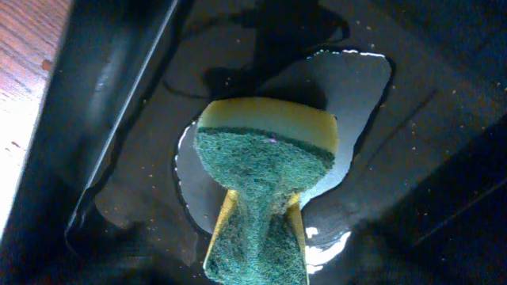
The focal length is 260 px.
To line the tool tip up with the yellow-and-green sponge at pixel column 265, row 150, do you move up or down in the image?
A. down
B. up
B. up
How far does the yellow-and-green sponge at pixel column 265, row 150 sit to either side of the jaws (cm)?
right: 0.5 cm
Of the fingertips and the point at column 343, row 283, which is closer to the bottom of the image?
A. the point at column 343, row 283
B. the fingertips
A. the point at column 343, row 283
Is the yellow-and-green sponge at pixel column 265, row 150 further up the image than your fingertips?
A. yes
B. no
A. yes
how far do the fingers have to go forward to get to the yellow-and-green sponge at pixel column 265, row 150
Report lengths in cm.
1.0 cm
